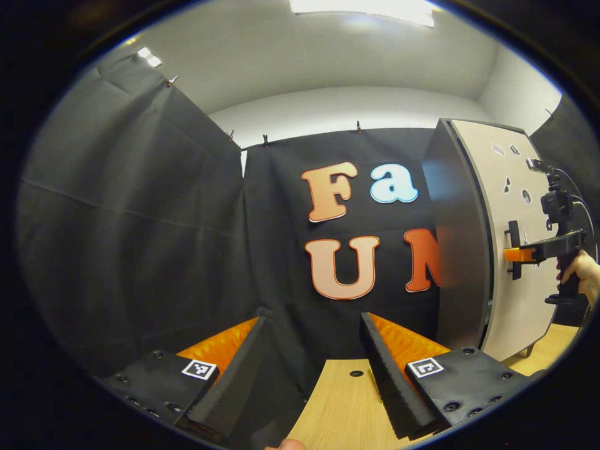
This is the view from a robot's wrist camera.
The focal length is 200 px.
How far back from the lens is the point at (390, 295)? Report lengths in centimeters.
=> roughly 75.8 centimeters
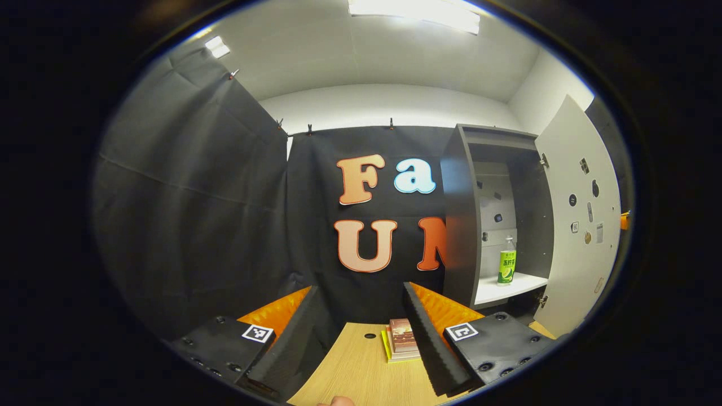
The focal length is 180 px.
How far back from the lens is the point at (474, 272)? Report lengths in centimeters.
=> roughly 41.1 centimeters
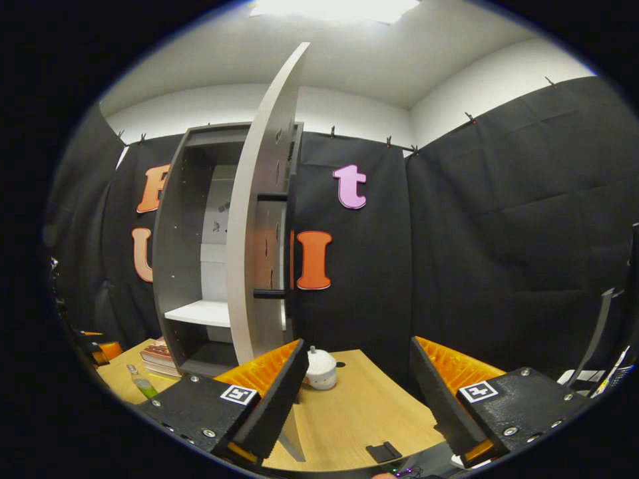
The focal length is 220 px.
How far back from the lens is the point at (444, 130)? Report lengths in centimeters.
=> roughly 142.5 centimeters
